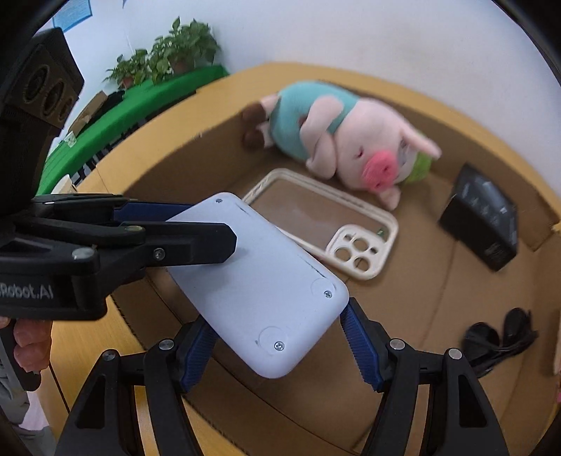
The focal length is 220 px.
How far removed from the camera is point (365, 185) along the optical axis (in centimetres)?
19.2

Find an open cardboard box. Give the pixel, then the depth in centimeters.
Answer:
(438, 316), 15.0 centimeters

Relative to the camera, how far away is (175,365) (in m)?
0.06

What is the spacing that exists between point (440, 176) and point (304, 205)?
8.08 inches

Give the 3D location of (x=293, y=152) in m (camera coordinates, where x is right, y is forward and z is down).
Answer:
(0.014, 0.222, -0.100)

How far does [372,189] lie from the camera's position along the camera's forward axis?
0.19 metres

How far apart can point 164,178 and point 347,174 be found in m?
0.17

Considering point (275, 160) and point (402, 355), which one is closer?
point (402, 355)

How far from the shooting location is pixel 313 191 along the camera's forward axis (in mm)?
232

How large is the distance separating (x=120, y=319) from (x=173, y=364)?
18.8 cm

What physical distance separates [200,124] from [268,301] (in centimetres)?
42.1

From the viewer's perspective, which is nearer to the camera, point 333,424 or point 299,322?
point 299,322

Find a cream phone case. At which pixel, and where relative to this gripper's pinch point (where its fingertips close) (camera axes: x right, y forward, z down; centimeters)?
(326,225), offset (4.4, 7.9, -5.5)

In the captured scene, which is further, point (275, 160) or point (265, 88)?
point (265, 88)

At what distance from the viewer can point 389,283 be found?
173mm

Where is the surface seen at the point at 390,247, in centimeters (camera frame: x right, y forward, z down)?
(10.1, 18.1, 0.3)

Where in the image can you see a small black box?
[484, 221]

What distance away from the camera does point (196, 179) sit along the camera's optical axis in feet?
0.65

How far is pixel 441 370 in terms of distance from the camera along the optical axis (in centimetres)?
5.5

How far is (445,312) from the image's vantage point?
0.15 m
